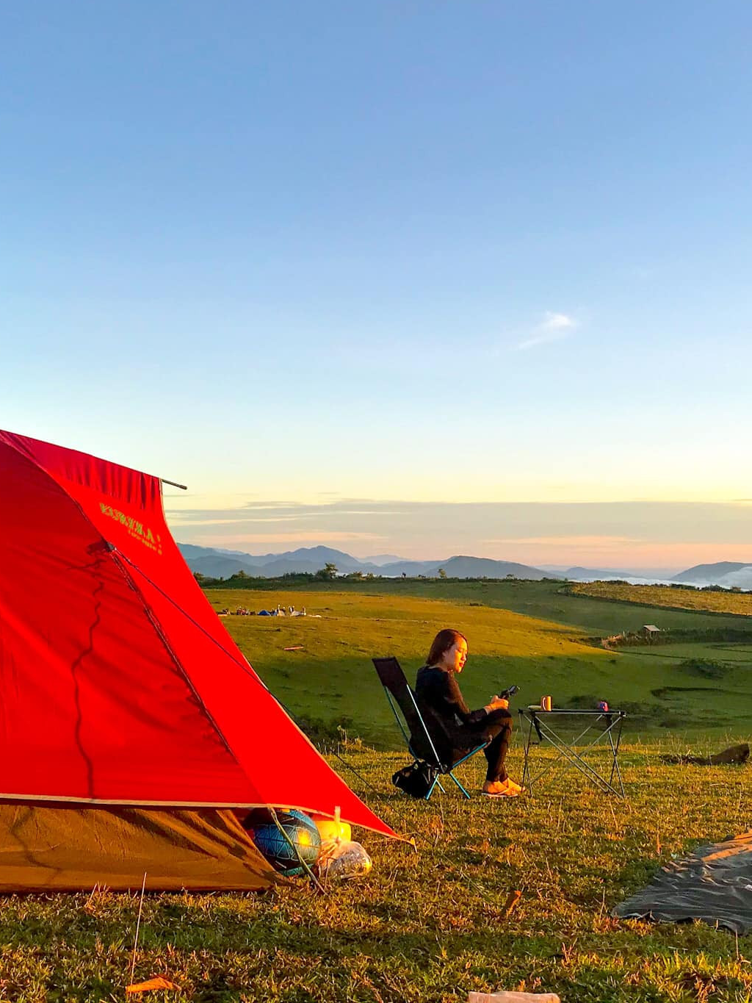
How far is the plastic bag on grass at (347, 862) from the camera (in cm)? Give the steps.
Endpoints: (316, 867), (371, 859)
Real span: about 37.7 cm
Apparent span = sqrt((371 - 316)^2 + (867 - 859)^2) = 56 px
Focal length: about 970 px
Distance from the camera = focal length * real span / apparent span = 970 * 37.7 / 56 = 653.0 cm
